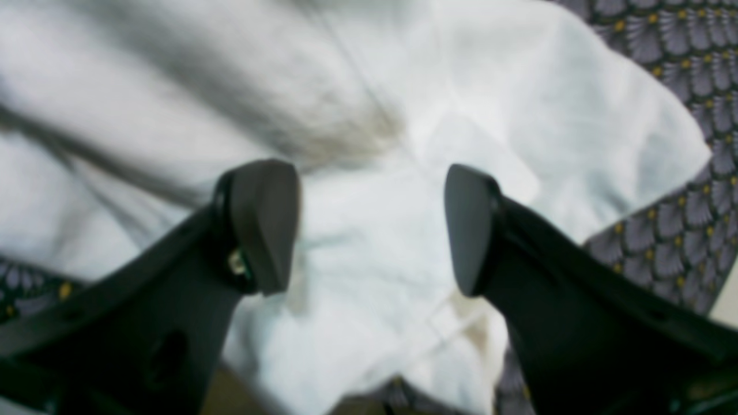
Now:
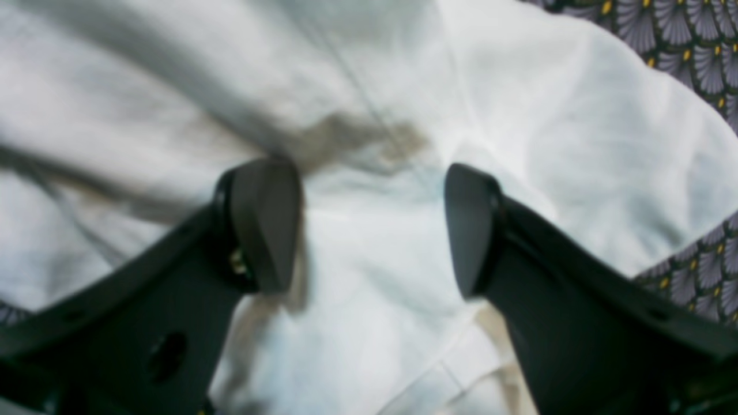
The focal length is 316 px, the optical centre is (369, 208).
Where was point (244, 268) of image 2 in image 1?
on the gripper
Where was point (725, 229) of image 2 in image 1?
[687, 184]
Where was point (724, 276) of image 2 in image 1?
[686, 227]
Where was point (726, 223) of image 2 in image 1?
[688, 180]
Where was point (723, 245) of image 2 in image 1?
[685, 198]
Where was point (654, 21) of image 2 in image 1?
out of view
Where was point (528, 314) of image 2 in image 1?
on the gripper
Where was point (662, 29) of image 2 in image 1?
out of view
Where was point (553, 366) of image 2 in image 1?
on the gripper
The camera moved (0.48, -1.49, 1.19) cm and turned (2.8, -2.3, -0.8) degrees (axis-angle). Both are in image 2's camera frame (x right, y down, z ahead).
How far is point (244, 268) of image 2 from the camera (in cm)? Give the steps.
Match in image 1: it moves with the camera, so can't triangulate
Depth ~ 8.6 cm
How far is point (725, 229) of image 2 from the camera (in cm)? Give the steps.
Match in image 1: (687, 184)
Lens distortion: too large to triangulate
Depth ~ 16.9 cm
